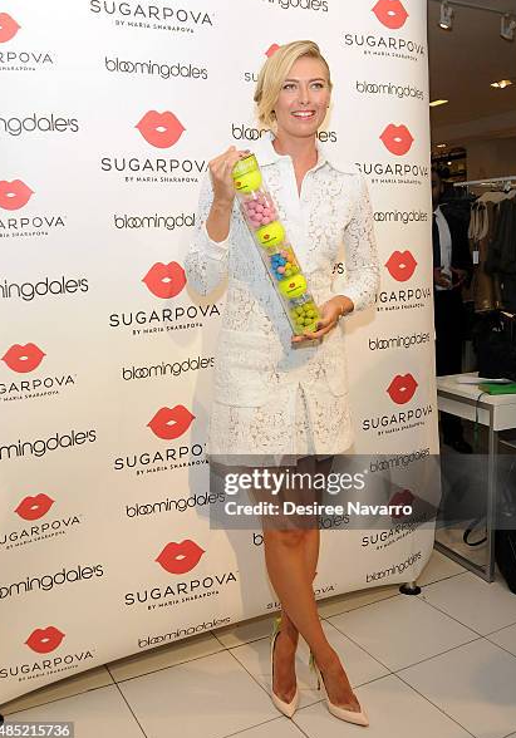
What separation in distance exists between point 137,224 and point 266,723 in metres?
1.49

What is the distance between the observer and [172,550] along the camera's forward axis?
7.47 feet

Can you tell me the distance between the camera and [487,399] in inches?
107

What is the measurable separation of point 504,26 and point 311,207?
131 inches

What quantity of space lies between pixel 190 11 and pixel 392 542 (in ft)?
6.39

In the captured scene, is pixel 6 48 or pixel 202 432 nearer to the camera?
pixel 6 48

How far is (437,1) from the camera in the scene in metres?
4.92

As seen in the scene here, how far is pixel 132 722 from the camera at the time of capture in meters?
2.07

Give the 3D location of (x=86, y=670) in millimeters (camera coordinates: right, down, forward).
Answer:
(-551, 968, 2269)

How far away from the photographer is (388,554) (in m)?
2.69

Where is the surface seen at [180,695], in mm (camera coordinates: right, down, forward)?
(-240, 1007, 2182)

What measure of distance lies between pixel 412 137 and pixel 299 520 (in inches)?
54.2

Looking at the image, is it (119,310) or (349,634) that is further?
(349,634)

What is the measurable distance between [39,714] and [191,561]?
0.63 m

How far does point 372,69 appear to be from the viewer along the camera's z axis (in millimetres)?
2310

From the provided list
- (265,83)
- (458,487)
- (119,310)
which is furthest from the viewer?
(458,487)

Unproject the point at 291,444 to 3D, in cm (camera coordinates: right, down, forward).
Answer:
(9, 19, 182)

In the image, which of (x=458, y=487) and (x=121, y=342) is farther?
(x=458, y=487)

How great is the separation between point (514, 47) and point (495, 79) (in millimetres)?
1292

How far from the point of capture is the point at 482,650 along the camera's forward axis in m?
2.35

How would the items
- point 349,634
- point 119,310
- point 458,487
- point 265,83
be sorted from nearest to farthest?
point 265,83 < point 119,310 < point 349,634 < point 458,487

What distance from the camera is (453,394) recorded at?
9.56ft

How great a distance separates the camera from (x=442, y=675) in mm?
2219
